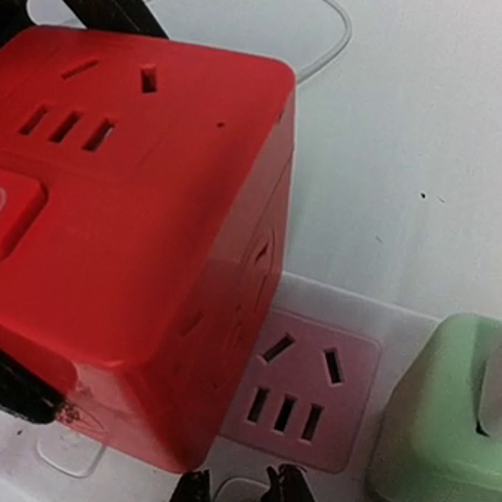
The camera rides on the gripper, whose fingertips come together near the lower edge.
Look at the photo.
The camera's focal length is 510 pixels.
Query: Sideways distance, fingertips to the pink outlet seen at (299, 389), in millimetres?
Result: right by 13 millimetres
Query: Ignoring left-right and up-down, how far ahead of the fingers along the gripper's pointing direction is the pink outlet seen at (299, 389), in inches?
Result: 0.9 inches
